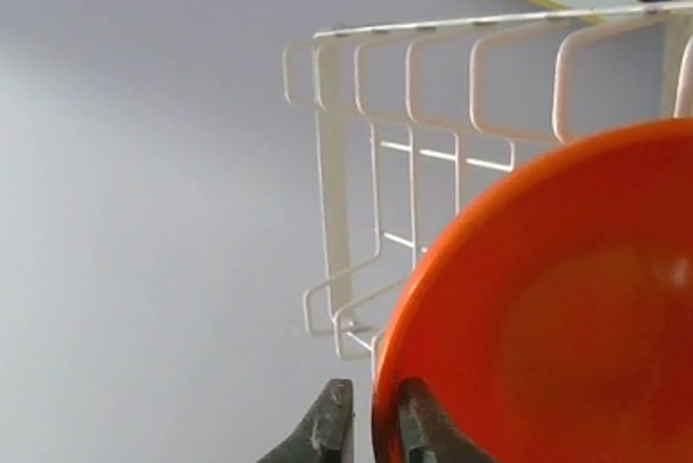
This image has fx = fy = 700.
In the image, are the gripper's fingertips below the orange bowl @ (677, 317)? yes
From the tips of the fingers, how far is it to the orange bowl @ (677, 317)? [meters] 0.079m
